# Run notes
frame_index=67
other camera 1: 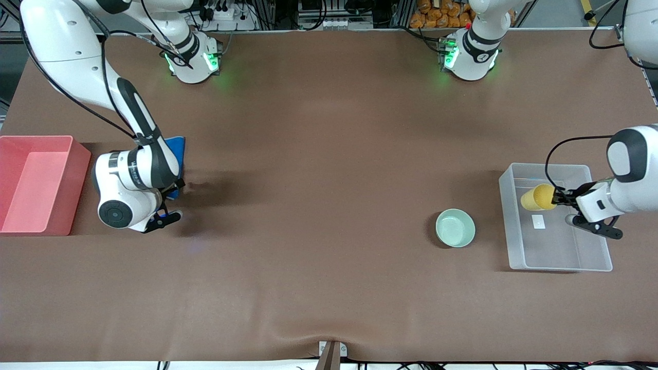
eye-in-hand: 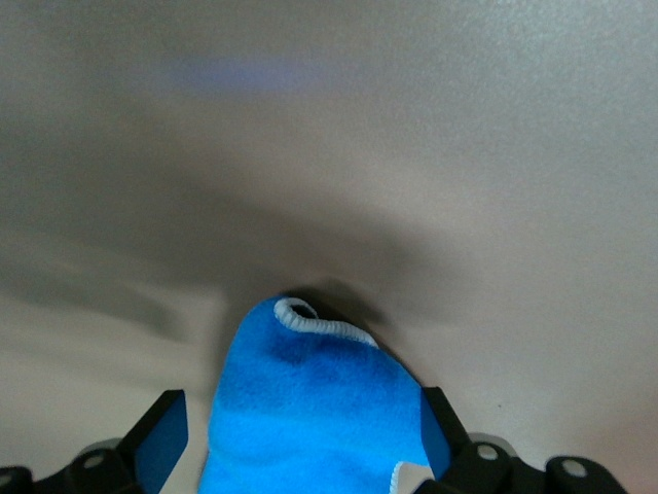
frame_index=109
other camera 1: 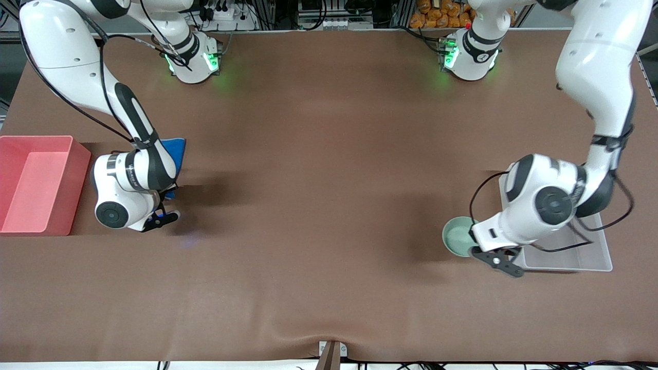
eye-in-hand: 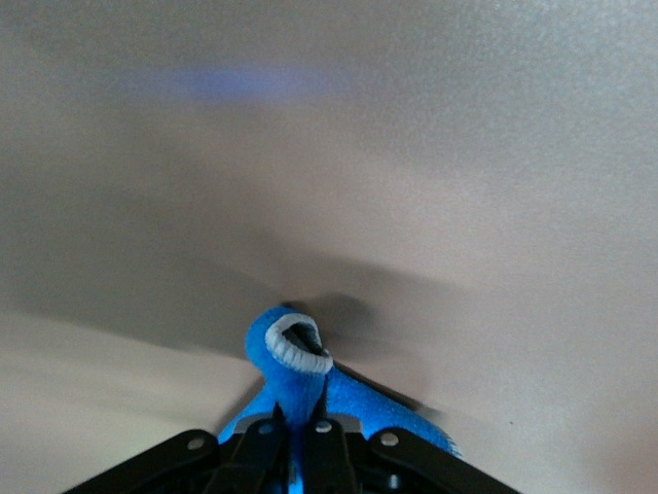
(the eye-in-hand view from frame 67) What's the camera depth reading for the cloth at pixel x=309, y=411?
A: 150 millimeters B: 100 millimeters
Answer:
A: 150 millimeters
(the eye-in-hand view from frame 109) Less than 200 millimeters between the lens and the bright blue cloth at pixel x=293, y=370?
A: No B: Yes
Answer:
B: Yes
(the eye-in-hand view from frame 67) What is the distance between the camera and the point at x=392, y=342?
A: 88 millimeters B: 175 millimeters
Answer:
B: 175 millimeters
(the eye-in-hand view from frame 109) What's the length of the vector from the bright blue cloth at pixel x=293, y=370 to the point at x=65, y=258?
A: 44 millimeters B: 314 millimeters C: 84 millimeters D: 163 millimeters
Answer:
C: 84 millimeters
